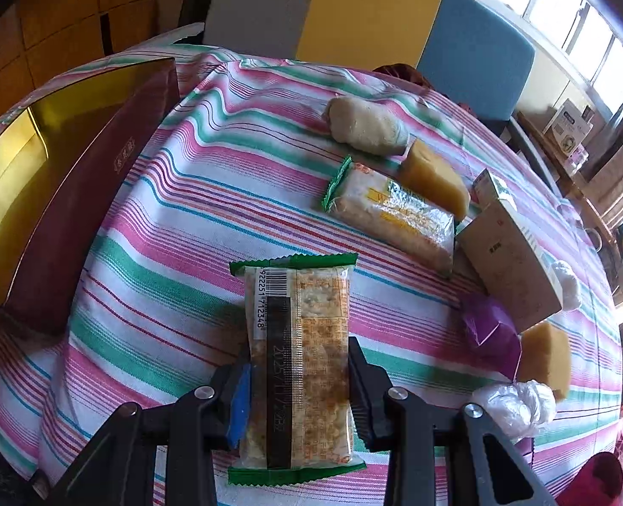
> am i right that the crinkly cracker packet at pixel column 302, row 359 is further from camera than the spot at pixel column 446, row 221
nope
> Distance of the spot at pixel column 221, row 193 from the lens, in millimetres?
I'd say 167 millimetres.
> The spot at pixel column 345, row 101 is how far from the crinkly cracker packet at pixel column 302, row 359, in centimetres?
About 20.9 centimetres apart.
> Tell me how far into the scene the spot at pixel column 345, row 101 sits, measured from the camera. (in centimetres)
It's 20.3 centimetres away.
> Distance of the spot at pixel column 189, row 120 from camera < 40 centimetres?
yep
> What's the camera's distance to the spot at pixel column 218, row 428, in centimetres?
I'd estimate 6.0 centimetres.
